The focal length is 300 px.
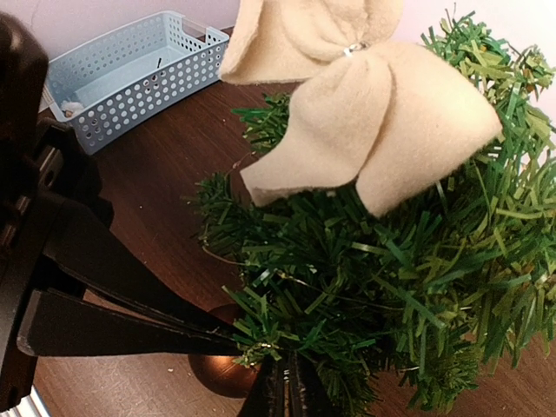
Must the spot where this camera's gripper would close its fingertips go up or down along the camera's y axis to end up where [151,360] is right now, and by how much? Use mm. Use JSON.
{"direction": "down", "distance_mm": 99}

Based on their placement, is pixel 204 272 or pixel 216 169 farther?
pixel 216 169

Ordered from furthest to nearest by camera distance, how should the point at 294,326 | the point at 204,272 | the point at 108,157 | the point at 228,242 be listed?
the point at 108,157
the point at 204,272
the point at 228,242
the point at 294,326

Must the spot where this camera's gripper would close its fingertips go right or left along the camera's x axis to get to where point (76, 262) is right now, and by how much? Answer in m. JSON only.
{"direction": "left", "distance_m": 0.062}

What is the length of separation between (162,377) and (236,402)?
0.251 ft

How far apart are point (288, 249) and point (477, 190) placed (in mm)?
61

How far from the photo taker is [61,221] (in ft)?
0.230

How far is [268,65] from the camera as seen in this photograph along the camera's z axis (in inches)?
3.86

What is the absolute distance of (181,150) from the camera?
39.0 centimetres

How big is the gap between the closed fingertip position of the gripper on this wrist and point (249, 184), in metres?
0.064

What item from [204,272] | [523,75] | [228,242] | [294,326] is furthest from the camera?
[204,272]

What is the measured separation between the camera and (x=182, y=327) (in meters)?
0.090

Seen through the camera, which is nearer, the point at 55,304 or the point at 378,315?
the point at 55,304

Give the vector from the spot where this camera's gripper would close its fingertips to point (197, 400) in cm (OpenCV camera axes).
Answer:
(-8.4, 13.3, 14.2)

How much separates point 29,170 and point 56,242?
25 millimetres

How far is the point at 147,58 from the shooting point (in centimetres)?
50.4

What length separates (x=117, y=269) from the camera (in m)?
0.079

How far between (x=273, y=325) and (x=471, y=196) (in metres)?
0.071

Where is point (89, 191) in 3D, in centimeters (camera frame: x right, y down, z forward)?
(-8.6, -0.7, 11.1)

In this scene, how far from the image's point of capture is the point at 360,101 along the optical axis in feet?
0.255

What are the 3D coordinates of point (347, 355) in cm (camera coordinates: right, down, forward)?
(2.2, 5.1, 9.1)

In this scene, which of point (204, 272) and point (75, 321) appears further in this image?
point (204, 272)

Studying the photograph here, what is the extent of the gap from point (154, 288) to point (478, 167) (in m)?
0.105

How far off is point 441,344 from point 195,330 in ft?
0.253

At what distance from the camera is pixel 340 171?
8.4 cm

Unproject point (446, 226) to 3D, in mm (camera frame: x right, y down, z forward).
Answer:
(46, 5, 73)

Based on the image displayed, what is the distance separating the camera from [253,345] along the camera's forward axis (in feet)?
0.288
